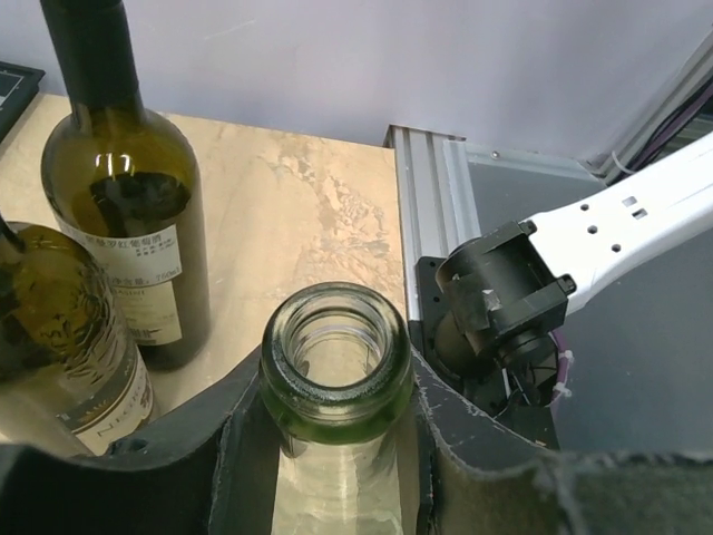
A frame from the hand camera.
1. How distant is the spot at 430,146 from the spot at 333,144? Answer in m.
Approximately 0.121 m.
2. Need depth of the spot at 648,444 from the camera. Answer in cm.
41.8 cm, roughly.
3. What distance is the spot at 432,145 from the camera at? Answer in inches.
23.2 in.
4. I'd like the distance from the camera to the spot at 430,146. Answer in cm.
I'd say 58.8 cm.
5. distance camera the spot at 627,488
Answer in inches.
Its depth is about 1.2 in.
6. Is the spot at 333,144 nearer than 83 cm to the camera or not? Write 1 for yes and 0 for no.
1
